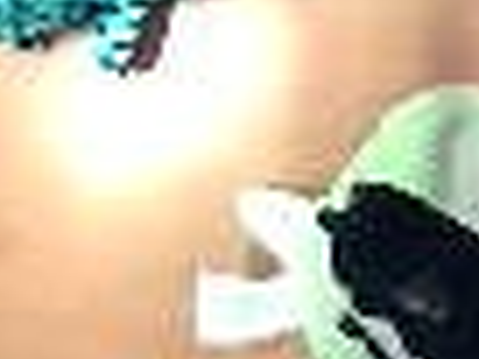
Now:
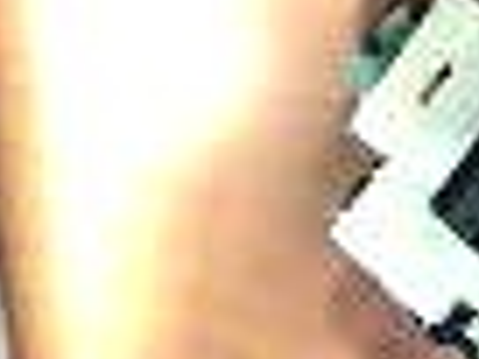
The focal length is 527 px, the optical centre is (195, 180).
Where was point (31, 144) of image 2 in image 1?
out of view
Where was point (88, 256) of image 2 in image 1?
out of view
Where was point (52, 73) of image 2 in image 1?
out of view
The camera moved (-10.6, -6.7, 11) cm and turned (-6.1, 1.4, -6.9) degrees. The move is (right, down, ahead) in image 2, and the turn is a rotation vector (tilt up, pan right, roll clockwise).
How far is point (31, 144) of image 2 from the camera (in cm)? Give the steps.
Match in image 1: out of view, so can't triangulate
Estimated depth ≈ 16.0 cm
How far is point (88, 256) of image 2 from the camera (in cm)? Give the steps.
Match in image 1: out of view, so can't triangulate
Estimated depth ≈ 16.9 cm
